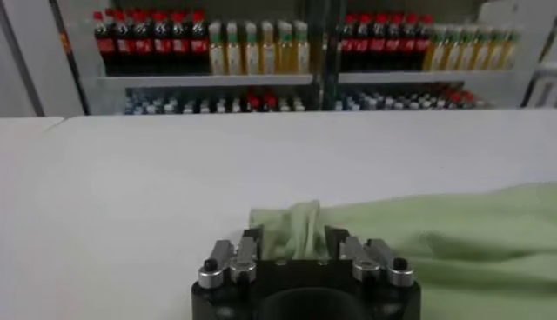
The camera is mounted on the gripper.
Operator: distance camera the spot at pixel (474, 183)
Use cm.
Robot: 38
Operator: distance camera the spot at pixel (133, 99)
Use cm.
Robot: 139
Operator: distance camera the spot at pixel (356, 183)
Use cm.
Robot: 37
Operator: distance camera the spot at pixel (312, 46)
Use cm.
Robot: 121
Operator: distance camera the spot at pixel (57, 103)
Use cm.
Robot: 173
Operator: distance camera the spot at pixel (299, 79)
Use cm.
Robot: 124
